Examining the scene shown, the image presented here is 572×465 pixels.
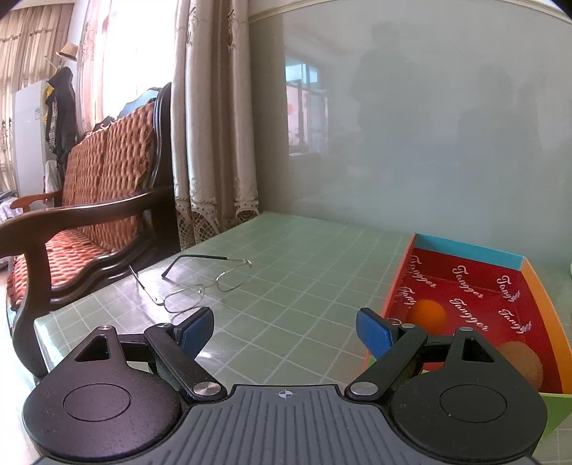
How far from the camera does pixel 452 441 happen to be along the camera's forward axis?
0.036 meters

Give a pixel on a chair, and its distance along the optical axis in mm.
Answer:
(89, 222), 492 mm

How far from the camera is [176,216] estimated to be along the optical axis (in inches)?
26.96

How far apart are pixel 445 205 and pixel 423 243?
200 millimetres

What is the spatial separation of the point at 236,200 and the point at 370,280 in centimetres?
41.5

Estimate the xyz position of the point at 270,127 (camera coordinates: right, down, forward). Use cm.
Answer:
(-3.4, -29.3, 60.9)

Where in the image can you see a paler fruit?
(520,361)

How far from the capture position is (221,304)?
0.285 m

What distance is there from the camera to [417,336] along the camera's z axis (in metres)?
0.086

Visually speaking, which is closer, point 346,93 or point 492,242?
point 492,242

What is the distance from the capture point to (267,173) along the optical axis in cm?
65.6

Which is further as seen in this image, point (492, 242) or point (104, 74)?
point (104, 74)

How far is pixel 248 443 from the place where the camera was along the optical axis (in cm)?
4.2

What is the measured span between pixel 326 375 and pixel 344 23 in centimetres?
63.7

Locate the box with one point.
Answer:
[547, 311]

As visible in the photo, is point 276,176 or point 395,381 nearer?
point 395,381

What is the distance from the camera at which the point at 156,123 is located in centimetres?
64.5

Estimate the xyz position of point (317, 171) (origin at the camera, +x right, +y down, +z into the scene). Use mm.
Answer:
(73, -169, 581)

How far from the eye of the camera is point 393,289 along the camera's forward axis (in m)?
0.202

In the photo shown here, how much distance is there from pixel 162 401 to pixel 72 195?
174.7 cm
